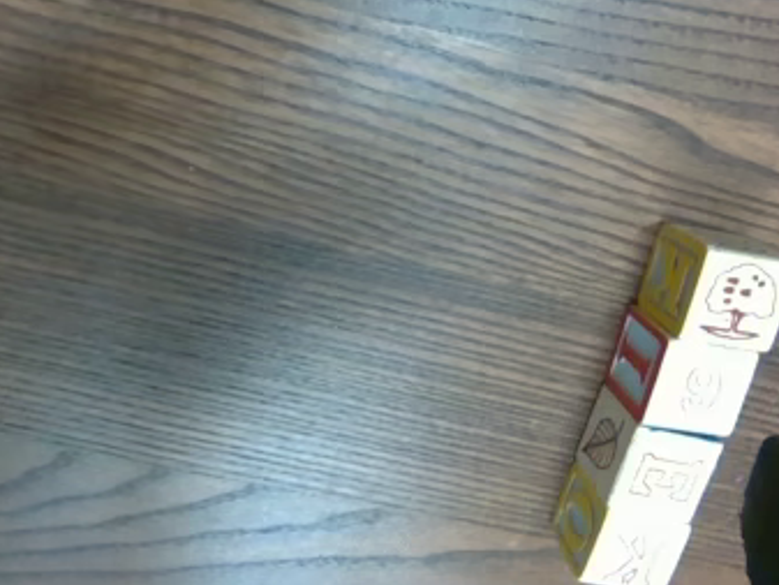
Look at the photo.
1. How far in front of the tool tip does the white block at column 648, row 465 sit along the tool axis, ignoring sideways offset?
106 mm.
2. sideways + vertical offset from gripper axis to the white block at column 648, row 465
97 mm to the right; 104 mm down.
